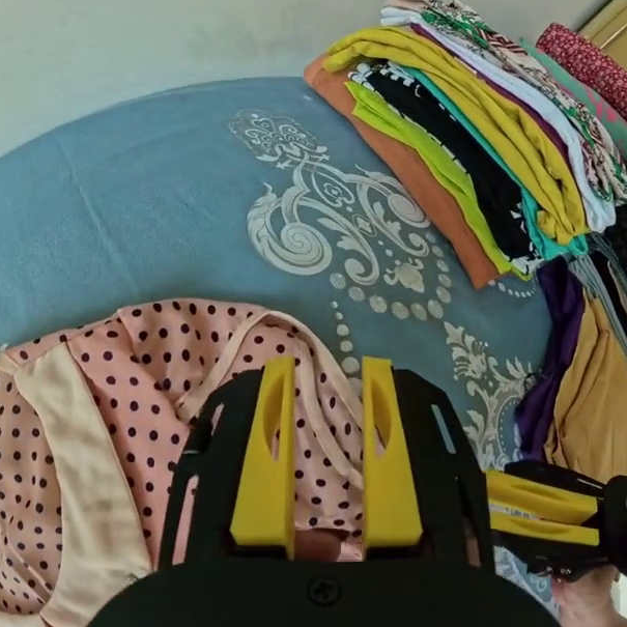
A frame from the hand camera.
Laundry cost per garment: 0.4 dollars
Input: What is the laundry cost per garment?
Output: 0.4 dollars
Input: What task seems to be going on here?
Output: Folding clothes
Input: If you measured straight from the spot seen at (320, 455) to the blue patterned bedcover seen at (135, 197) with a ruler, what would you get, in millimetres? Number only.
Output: 320
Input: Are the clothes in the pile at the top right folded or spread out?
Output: They are folded and stacked on top of each other.
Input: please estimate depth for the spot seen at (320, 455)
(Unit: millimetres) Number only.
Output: 215
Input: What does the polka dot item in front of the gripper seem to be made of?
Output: Fabric
